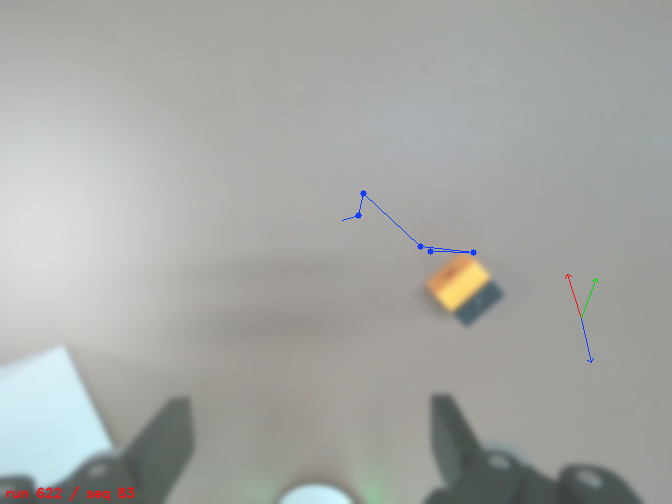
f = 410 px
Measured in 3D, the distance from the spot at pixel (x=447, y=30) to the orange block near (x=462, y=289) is 0.36 m.
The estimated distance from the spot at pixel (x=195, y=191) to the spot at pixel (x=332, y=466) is 0.50 m.
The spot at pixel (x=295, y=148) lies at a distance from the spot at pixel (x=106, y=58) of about 0.30 m.
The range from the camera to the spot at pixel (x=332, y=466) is 0.68 m.
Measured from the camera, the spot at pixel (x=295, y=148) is 0.60 m away.
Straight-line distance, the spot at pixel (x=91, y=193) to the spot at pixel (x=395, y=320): 0.50 m.
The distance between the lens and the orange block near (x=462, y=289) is 0.55 m.
